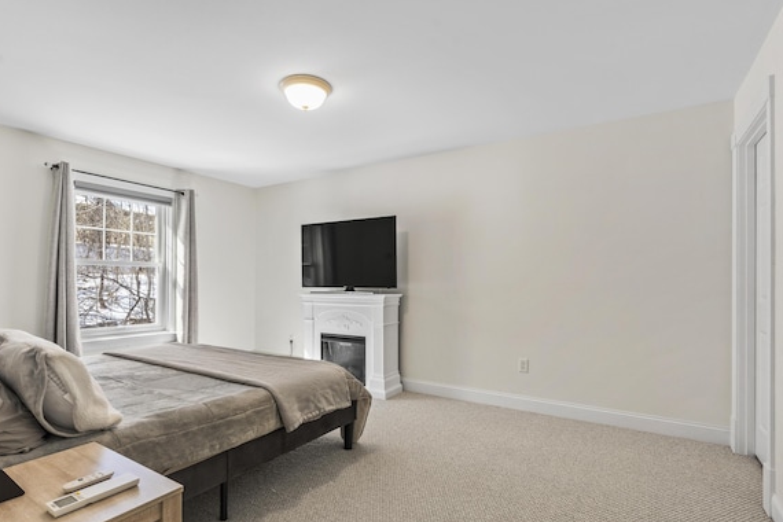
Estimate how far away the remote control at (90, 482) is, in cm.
126.2
